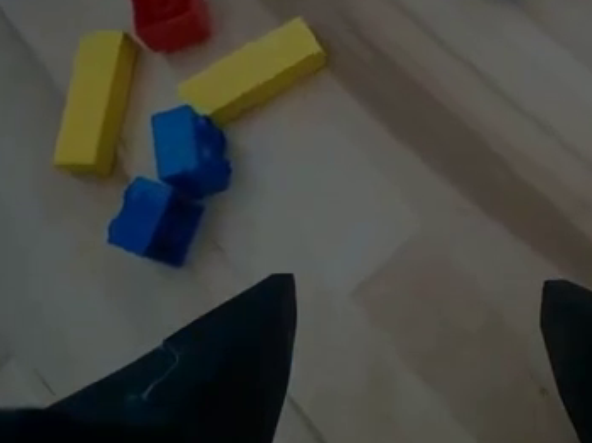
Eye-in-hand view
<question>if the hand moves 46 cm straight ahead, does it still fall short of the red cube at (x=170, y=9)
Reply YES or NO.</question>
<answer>NO</answer>
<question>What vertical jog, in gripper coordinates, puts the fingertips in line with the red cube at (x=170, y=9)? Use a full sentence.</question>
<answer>The TCP, moving up or down in the gripper's frame to center on the red cube at (x=170, y=9), needs to go 4.9 cm up.</answer>
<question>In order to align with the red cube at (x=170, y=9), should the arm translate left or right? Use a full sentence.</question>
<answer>To grasp the red cube at (x=170, y=9), the jaws have to slide left.</answer>
